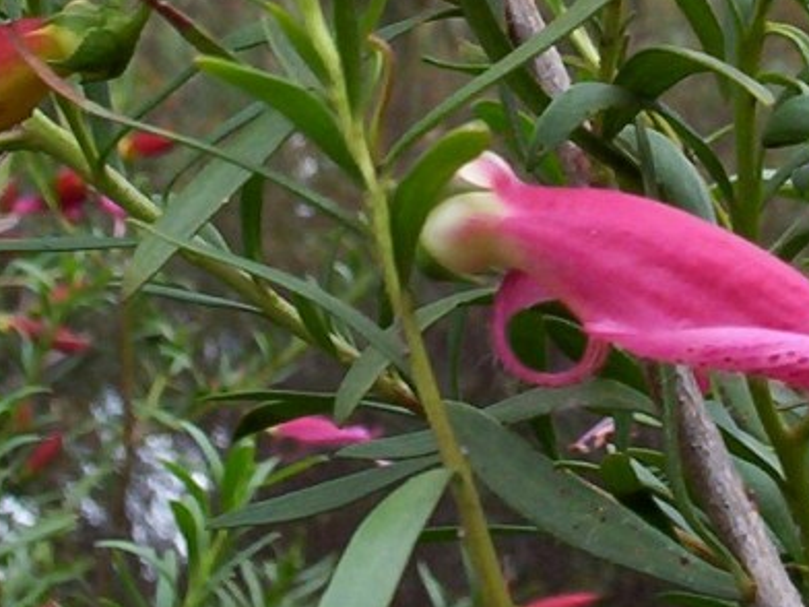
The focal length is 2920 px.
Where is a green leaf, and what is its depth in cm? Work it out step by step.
Location: (576, 508)
Edge pixels: (444, 407), (731, 597)
Size in the image = sqrt((731 - 444)^2 + (597 - 407)^2) = 344 px
Physical size ≈ 1.8 cm
Distance from the camera = focal length * physical size / size in the image = 2920 * 1.8 / 344 = 15.3 cm
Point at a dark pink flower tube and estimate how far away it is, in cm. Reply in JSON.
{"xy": [729, 331], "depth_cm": 14.9}
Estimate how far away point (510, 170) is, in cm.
16.4
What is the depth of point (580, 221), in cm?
15.6
